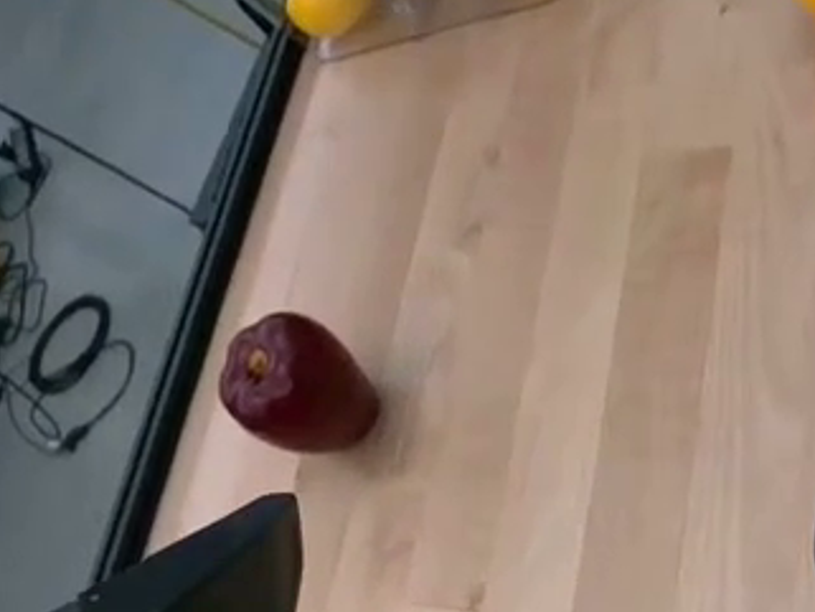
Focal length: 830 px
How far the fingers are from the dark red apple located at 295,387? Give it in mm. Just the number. 321
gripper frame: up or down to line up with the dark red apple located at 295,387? down
